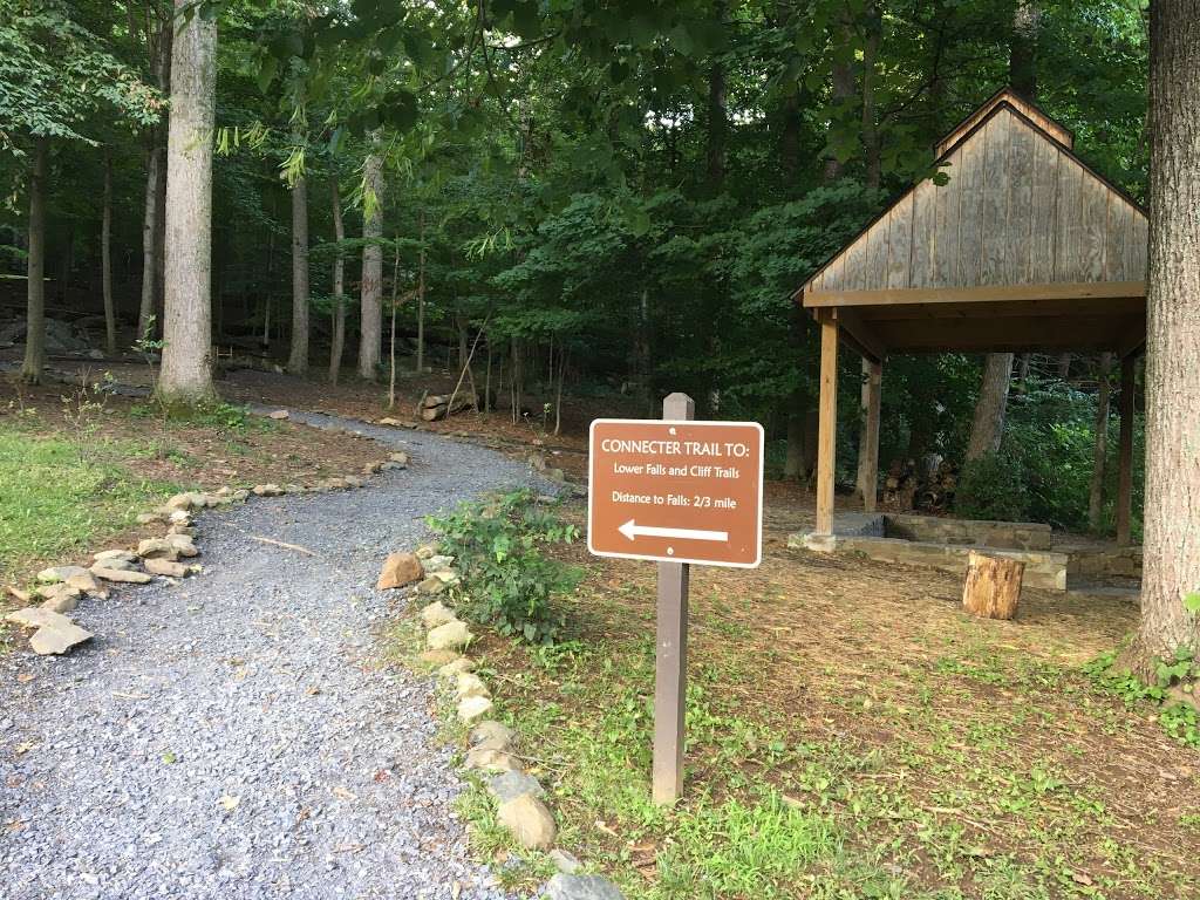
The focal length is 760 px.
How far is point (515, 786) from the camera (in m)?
2.816
